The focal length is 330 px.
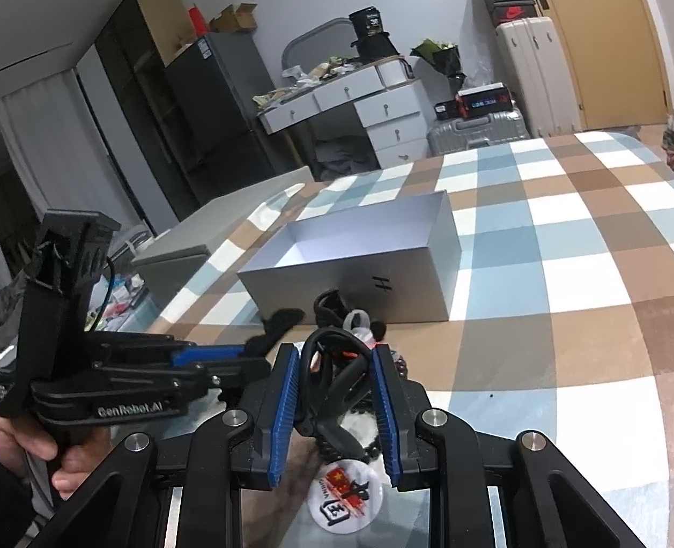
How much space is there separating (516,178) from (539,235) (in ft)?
0.51

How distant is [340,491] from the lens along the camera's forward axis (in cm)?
14.4

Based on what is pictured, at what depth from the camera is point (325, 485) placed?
5.94 inches

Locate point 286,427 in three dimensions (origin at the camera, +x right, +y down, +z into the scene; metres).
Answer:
(-0.014, 0.043, 0.085)

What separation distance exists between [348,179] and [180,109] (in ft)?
7.07

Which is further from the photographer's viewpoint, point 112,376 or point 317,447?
point 317,447

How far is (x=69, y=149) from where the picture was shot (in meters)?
2.37

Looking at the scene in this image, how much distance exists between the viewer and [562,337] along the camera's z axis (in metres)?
0.17

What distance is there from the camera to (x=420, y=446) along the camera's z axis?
0.07 metres

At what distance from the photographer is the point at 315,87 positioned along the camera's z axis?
65.27 inches

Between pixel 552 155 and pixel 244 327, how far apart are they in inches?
19.17

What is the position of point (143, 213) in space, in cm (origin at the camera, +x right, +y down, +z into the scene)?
(-197.3, -61.0, 293.2)

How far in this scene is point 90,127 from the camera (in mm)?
2444

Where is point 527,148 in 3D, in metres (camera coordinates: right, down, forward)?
(0.317, -0.206, 0.454)

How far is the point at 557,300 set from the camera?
197 millimetres

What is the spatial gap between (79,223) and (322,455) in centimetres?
17.9

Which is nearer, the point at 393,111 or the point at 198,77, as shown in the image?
the point at 393,111

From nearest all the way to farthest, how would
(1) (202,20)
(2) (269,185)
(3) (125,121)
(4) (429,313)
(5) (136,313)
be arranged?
(4) (429,313)
(2) (269,185)
(5) (136,313)
(1) (202,20)
(3) (125,121)

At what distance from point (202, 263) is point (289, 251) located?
0.927 feet

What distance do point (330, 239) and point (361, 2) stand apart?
6.874 ft

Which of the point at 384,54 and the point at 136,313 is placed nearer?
the point at 136,313

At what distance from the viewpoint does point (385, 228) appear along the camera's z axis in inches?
12.52

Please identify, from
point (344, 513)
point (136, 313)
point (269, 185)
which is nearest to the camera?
point (344, 513)
